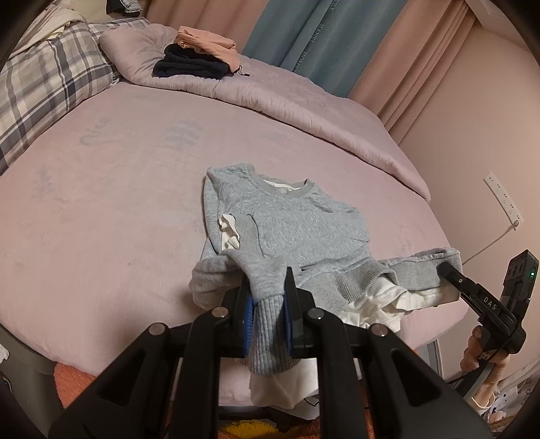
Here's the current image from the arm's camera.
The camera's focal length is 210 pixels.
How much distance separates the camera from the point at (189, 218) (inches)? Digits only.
11.8
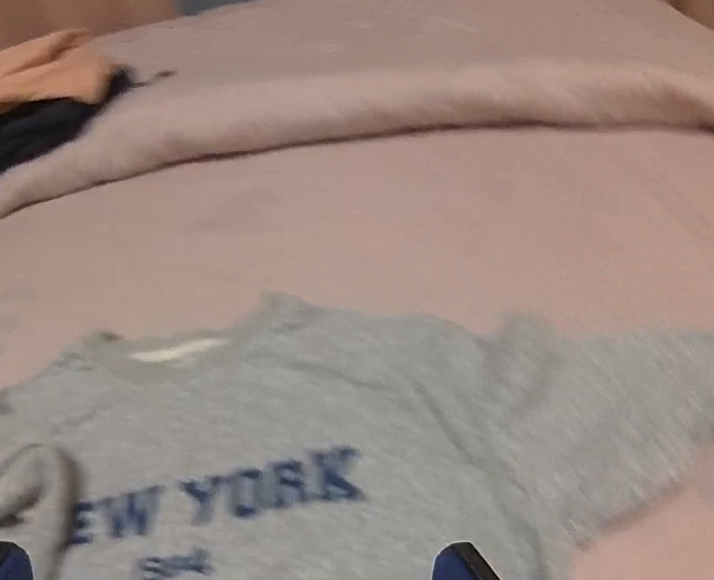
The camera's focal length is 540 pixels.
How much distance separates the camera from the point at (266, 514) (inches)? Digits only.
10.7
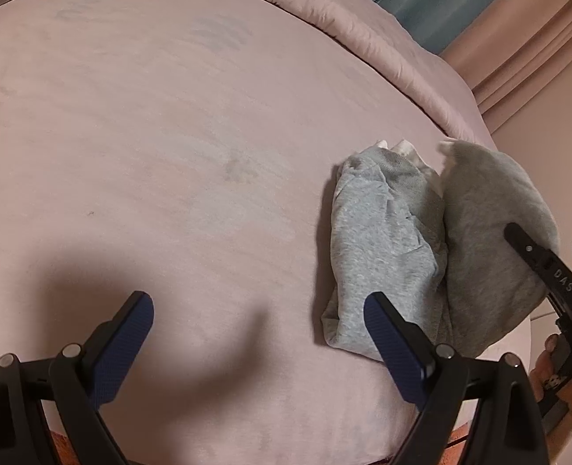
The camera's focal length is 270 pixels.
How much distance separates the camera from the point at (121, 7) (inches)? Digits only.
9.1
